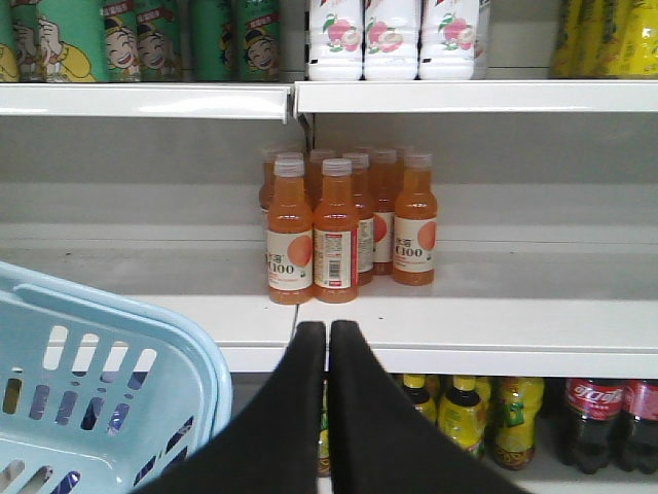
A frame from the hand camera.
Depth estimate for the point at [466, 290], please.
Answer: Around 74.9 centimeters
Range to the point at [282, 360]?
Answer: Around 9.6 centimeters
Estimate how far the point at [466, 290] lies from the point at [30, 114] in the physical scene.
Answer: Around 59.1 centimeters
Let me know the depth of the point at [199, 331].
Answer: Around 27.9 centimeters
